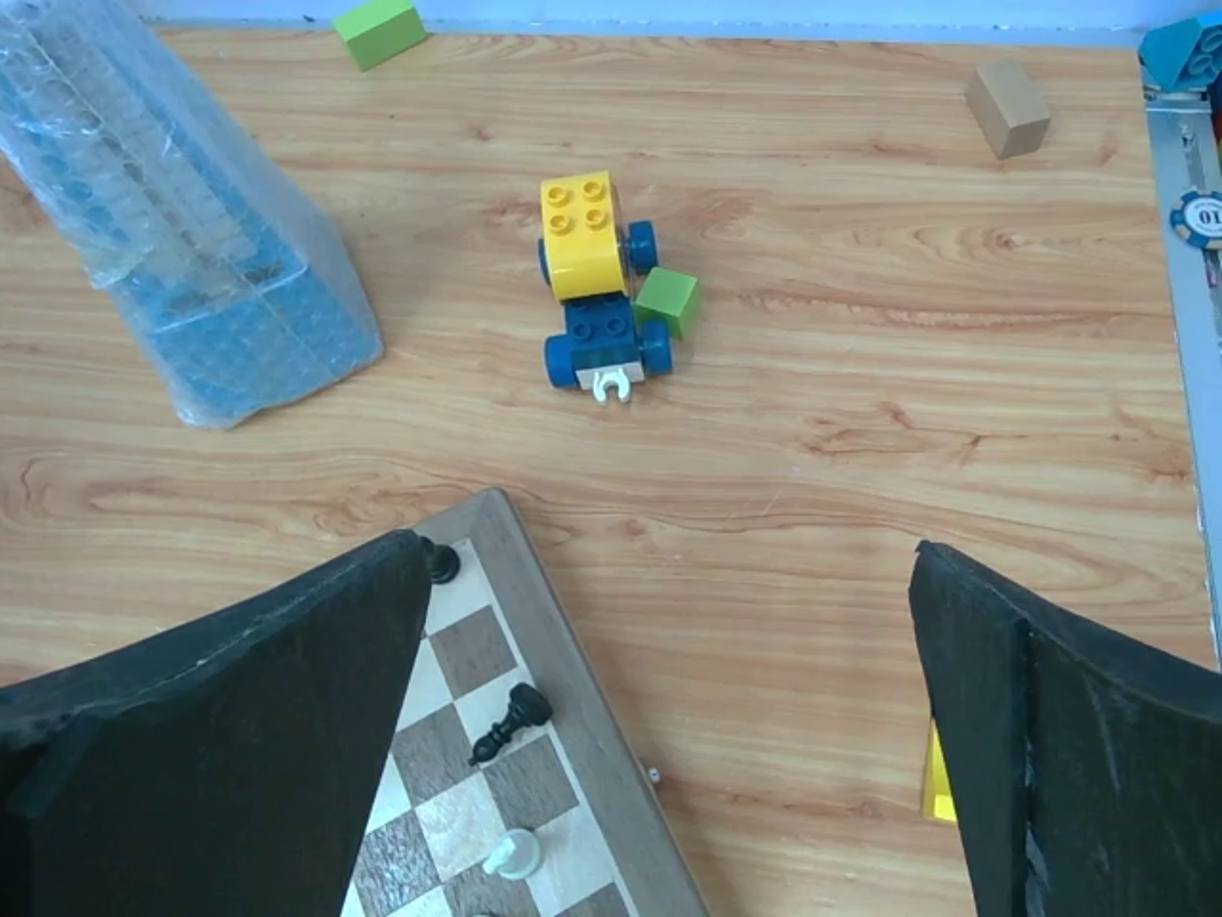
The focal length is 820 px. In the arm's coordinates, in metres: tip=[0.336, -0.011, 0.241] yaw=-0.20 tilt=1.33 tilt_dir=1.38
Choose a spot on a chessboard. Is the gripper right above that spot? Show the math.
Chessboard: pixel (562, 788)
Going straight down, the gripper lands at: (717, 726)
Gap right in the picture ≈ -0.061 m
Gap up in the picture ≈ -0.026 m
Picture right, in the arm's axes = (cos(yaw), sin(yaw)) = (cos(-0.20), sin(-0.20)) = (0.980, -0.199)
Picture up, in the arm's axes = (-sin(yaw), cos(yaw)) = (0.199, 0.980)
Move = gap right * picture right + gap up * picture up = -0.061 * (0.980, -0.199) + (-0.026) * (0.199, 0.980) = (-0.065, -0.013) m
Goal = tip + move = (0.336, -0.011) + (-0.065, -0.013) = (0.271, -0.024) m
Length of the move = sqrt((-0.065)^2 + (-0.013)^2) = 0.066 m
Lined up (within 0.02 m)? 0.066 >= 0.02, so no
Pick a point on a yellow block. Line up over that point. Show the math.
Yellow block: pixel (579, 195)
Going straight down, the gripper lands at: (717, 726)
Gap right in the picture ≈ -0.056 m
Gap up in the picture ≈ 0.217 m
Picture right, in the arm's axes = (cos(yaw), sin(yaw)) = (cos(-0.20), sin(-0.20)) = (0.980, -0.199)
Picture up, in the arm's axes = (-sin(yaw), cos(yaw)) = (0.199, 0.980)
Move = gap right * picture right + gap up * picture up = -0.056 * (0.980, -0.199) + 0.217 * (0.199, 0.980) = (-0.012, 0.224) m
Goal = tip + move = (0.336, -0.011) + (-0.012, 0.224) = (0.324, 0.213) m
Length of the move = sqrt((-0.012)^2 + 0.224^2) = 0.224 m
Lined up before the move (within 0.02 m)? 0.224 >= 0.02, so no
